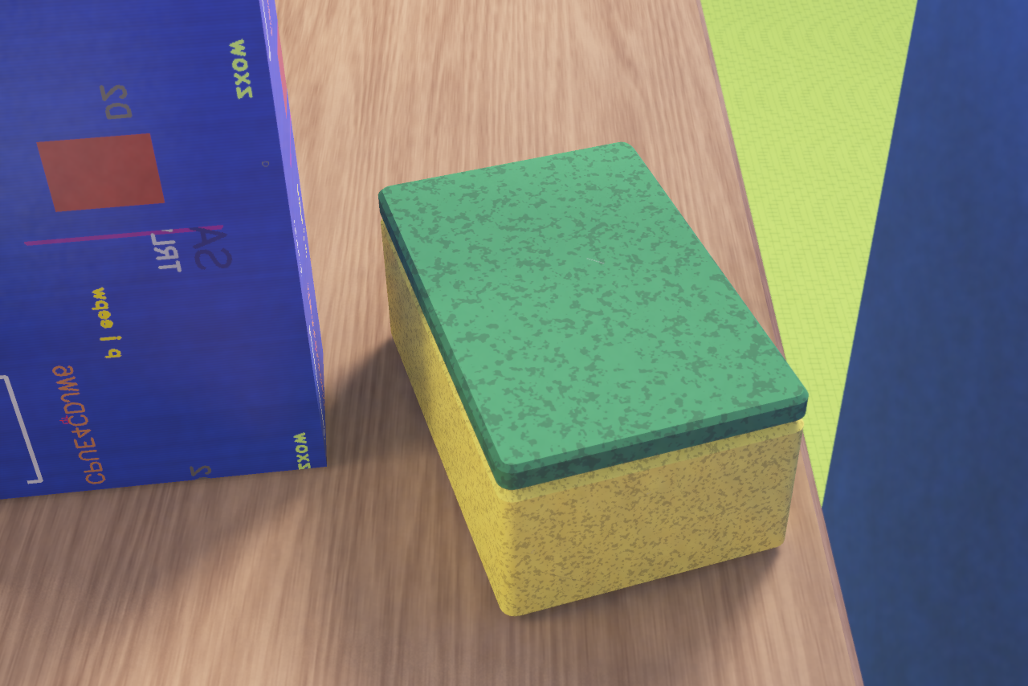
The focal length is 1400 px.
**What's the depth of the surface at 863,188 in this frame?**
200 centimetres

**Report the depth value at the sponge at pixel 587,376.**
25 centimetres

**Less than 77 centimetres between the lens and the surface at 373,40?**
yes

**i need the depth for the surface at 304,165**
37 centimetres

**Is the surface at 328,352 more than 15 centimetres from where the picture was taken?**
yes

